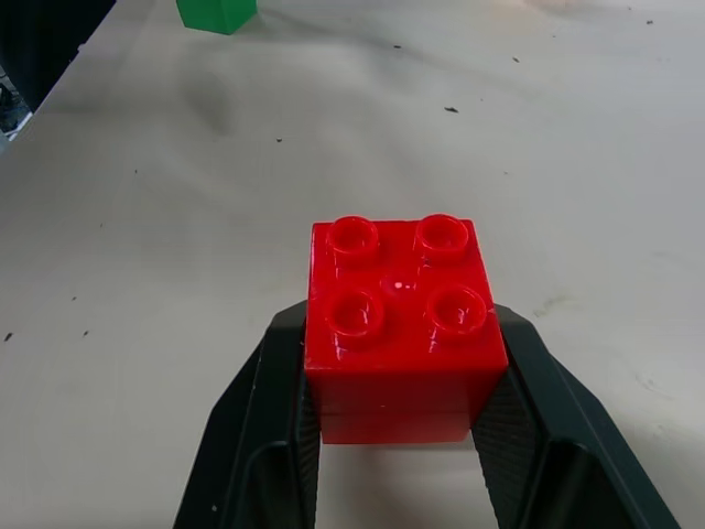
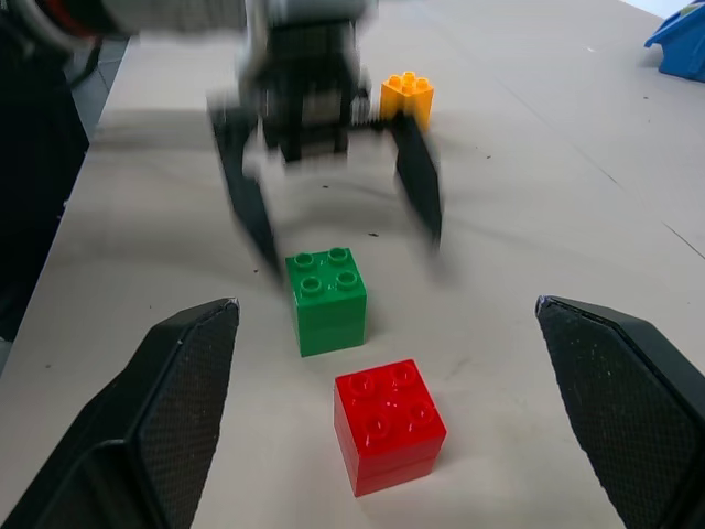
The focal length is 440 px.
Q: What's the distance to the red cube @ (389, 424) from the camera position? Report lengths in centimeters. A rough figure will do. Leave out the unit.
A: 14
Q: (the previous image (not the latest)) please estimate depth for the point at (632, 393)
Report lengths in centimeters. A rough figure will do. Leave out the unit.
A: 11
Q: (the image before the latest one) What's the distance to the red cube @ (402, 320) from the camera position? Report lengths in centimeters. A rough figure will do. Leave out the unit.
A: 7
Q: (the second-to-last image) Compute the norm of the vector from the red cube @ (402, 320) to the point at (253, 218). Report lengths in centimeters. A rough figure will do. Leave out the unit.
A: 9
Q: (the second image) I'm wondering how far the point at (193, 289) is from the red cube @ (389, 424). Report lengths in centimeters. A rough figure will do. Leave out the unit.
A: 13
